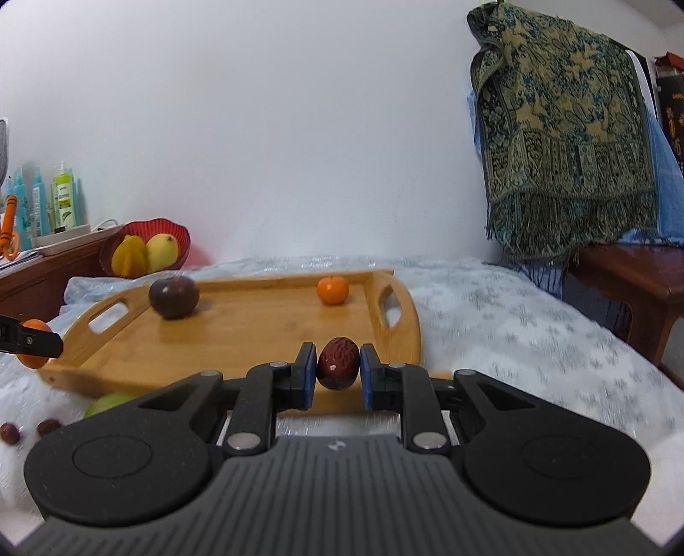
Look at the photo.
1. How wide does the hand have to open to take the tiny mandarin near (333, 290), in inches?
Best guess: 1.5 in.
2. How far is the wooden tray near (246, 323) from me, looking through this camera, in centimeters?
Approximately 33.1 cm.
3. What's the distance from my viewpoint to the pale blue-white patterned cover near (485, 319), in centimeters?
32.3 cm, roughly.
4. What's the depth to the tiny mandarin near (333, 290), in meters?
The camera is 0.359 m from the tiny mandarin near (333, 290).
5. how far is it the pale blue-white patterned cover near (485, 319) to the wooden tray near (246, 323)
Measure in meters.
The distance is about 0.263 m.
